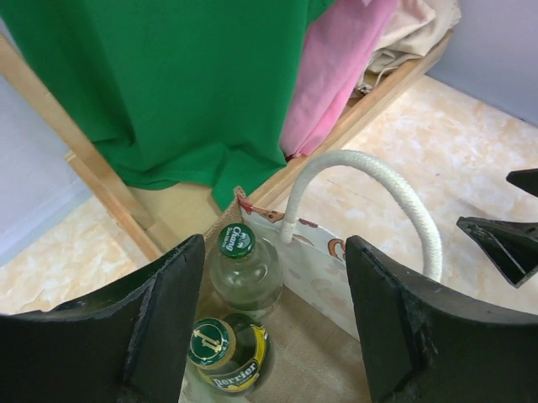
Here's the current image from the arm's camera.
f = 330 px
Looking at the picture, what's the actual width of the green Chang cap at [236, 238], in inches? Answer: Somewhere near 1.0 inches.
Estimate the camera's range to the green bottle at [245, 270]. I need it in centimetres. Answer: It's roughly 25.5 centimetres from the lens.
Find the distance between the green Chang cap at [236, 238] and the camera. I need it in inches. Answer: Roughly 9.2 inches.
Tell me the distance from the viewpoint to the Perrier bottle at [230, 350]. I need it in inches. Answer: Roughly 7.3 inches.
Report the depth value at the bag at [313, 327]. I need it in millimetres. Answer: Roughly 357 millimetres from the viewpoint.
